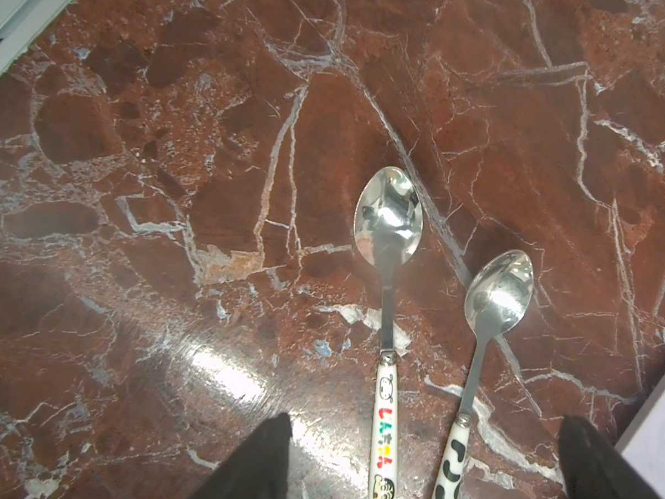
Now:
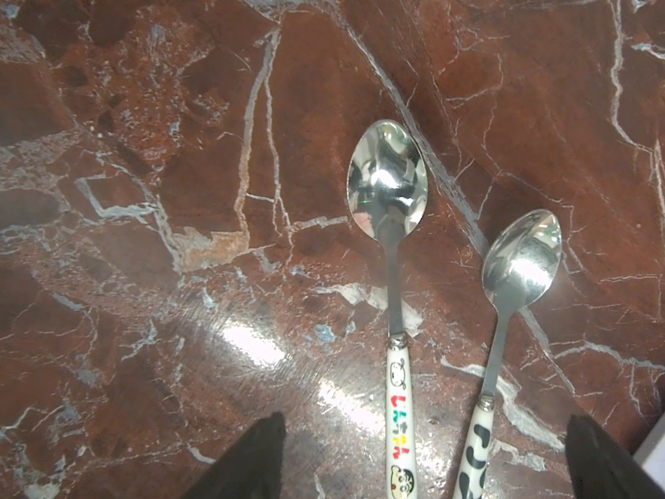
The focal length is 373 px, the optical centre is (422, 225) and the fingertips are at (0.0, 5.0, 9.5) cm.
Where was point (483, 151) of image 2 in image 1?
[470, 197]
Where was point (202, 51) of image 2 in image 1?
[240, 98]
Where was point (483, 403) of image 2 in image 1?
[460, 420]
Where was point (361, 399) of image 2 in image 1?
[350, 411]
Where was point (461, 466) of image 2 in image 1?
[438, 479]
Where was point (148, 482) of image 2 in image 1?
[145, 482]
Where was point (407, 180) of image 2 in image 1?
[407, 218]
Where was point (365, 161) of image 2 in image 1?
[374, 199]
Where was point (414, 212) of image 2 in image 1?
[410, 245]
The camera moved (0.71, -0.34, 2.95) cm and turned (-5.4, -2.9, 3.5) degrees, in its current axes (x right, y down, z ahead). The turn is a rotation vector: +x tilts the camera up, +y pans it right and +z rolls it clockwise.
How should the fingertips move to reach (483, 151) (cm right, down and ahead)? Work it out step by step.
Same point in image 1: (470, 197)
Lens distortion: small
With the camera's turn undone = (470, 197) rotated by (5.4, 2.9, -3.5) degrees = (487, 157)
Shift in y = 157 − 151 = 6 px, too small to triangulate
Depth ≈ 18.5 cm
Right of the camera ≈ 3.0 cm
Down from the camera ≈ -3.4 cm
From the fingertips = (right, down, depth) − fingertips = (3.0, -3.4, 18.5) − (0.0, 5.0, 9.5) = (3.0, -8.4, 9.0) cm
Between the fingers? no
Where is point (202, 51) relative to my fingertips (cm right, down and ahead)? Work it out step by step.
Same point in image 1: (240, 98)
Lens distortion: small
With the camera's turn undone = (240, 98) rotated by (5.4, 2.9, -3.5) degrees = (248, 72)
Shift in x = 248 − 202 = 46 px
Pixels from centre = 248 − 422 = -174 px
Depth = (focal length × move right − pixels from centre × move ahead) ÷ shift = (373 × 0.71 − (-174) × 2.95) ÷ 46 = (264.83 − (-513.3)) ÷ 46 = 778.13 ÷ 46 = 16.9 cm
Right of the camera ≈ -10.0 cm
Down from the camera ≈ -7.4 cm
From the fingertips = (right, down, depth) − fingertips = (-10.0, -7.4, 16.9) − (0.0, 5.0, 9.5) = (-10.0, -12.4, 7.4) cm
Between the fingers? no
